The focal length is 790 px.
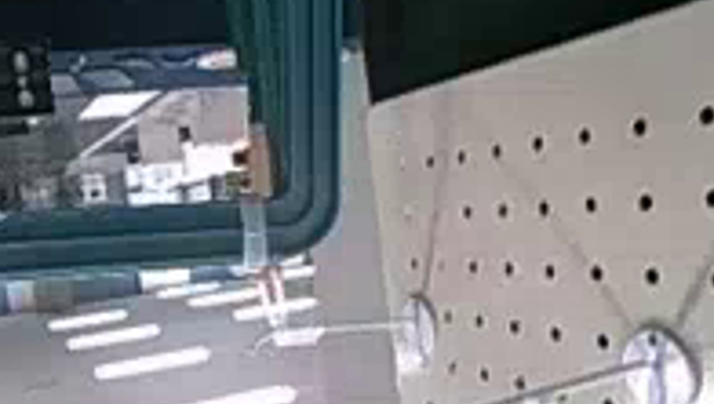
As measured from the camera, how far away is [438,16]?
18.13 inches

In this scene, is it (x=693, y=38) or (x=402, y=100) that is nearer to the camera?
(x=693, y=38)

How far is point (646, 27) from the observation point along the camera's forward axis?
0.314 metres

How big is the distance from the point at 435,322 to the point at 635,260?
0.504 feet

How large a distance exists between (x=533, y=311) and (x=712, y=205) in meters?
0.109

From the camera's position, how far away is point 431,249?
45.6 cm

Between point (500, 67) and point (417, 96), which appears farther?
point (417, 96)

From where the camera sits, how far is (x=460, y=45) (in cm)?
44.7

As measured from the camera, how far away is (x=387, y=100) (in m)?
0.510

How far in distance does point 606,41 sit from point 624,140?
39 mm

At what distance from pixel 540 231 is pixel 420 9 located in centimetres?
16.5

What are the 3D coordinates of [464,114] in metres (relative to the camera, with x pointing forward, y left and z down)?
(0.417, -0.052, -0.043)

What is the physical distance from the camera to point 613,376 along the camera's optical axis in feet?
1.018

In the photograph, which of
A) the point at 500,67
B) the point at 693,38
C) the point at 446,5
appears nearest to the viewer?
the point at 693,38

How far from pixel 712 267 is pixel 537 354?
0.108 meters

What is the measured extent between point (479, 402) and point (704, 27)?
223mm

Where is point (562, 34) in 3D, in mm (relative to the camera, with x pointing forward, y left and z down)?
(382, -91, -75)

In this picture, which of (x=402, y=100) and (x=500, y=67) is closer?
(x=500, y=67)

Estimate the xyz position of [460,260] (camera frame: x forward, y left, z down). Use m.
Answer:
(0.431, -0.054, 0.032)

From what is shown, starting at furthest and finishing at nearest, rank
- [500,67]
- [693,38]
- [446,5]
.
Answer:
[446,5]
[500,67]
[693,38]

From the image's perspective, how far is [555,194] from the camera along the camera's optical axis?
0.364 m

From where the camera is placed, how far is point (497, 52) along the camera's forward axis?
16.63 inches

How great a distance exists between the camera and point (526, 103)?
1.228 ft
